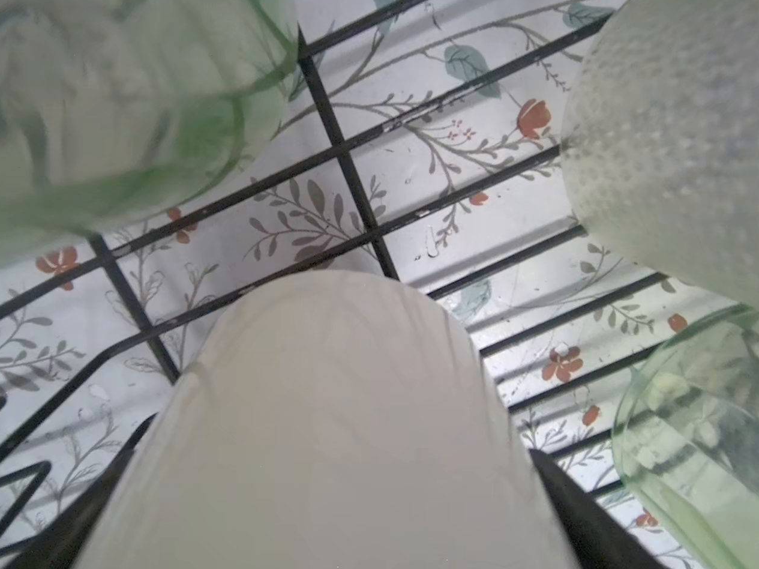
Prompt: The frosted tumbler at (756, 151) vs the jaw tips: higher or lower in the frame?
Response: higher

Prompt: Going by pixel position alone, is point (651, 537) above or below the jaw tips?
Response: below

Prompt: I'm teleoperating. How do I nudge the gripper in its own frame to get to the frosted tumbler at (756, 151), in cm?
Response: 7.2 to the right, 7.0 up, 0.5 forward

